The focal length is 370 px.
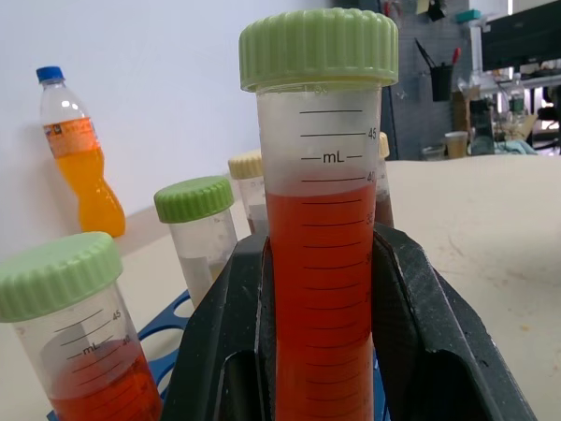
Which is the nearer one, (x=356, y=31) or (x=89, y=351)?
(x=356, y=31)

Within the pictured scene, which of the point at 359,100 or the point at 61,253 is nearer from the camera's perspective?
the point at 359,100

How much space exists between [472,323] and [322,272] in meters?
0.030

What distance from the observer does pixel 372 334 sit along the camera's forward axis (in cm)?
8.8

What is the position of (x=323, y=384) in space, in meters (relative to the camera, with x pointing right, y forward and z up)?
(0.010, 0.087, -0.041)

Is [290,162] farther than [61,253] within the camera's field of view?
No

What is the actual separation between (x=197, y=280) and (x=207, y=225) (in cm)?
2.7

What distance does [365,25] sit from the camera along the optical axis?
68 mm

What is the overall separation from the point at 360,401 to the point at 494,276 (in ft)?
0.704

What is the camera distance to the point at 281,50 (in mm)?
68

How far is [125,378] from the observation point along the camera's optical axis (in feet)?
0.368

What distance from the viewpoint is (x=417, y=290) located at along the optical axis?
2.58 inches

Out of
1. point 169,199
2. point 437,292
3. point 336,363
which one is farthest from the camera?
point 169,199

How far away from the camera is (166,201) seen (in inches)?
6.01

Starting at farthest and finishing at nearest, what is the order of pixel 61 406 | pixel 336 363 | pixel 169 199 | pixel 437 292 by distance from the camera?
1. pixel 169 199
2. pixel 61 406
3. pixel 336 363
4. pixel 437 292

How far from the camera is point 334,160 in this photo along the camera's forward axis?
2.94 inches

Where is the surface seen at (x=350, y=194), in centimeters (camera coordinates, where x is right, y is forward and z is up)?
(1.4, 7.6, 0.3)

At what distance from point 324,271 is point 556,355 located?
177 millimetres

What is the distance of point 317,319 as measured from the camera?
82mm

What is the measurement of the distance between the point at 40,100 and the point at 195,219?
21.55 inches

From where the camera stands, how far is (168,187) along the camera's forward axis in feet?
0.541

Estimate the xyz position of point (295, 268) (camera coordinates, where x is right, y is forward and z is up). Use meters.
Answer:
(0.003, 0.081, -0.013)

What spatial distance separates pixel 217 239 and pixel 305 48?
4.27 inches
